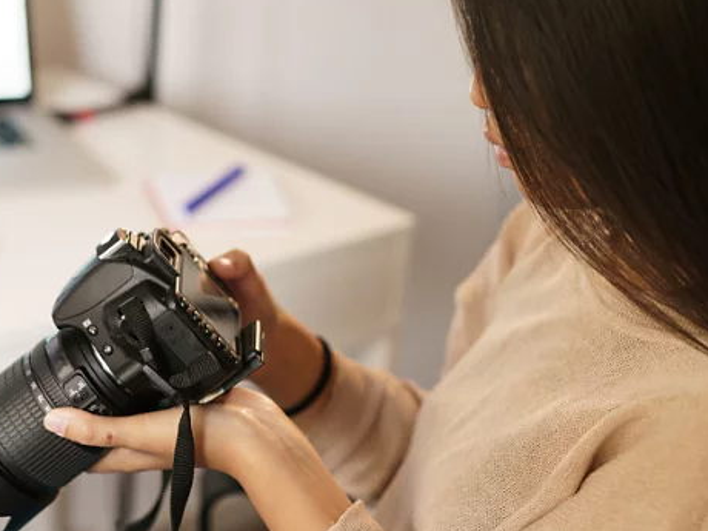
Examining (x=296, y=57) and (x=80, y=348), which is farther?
(x=296, y=57)

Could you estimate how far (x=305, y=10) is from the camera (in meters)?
1.38

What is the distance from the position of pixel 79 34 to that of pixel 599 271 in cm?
107

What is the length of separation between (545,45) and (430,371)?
0.89 m

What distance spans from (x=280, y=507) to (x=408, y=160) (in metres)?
0.72

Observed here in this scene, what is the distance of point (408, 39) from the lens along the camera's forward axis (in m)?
1.29

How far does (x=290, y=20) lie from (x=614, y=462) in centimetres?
91

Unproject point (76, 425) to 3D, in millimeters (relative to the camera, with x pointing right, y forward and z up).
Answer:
(-169, 681, -97)

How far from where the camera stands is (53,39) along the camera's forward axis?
4.98ft

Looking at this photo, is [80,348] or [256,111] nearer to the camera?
[80,348]

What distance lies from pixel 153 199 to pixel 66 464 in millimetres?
448

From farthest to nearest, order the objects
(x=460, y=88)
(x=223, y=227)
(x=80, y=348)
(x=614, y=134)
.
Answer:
(x=460, y=88) → (x=223, y=227) → (x=80, y=348) → (x=614, y=134)

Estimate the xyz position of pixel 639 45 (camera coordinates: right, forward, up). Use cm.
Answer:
(14, 56, 11)

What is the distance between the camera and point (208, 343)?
67cm

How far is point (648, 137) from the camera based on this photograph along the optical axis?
22.7 inches

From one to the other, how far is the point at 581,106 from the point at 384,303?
587mm

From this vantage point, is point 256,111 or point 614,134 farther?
point 256,111

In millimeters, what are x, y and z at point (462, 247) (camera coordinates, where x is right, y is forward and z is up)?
(129, 1341, 22)

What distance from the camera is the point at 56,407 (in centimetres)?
69

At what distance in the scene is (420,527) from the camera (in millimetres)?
754

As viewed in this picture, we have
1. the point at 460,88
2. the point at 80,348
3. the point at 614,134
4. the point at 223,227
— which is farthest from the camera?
the point at 460,88

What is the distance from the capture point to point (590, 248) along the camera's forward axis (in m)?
0.64

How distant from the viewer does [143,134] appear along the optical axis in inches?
51.5
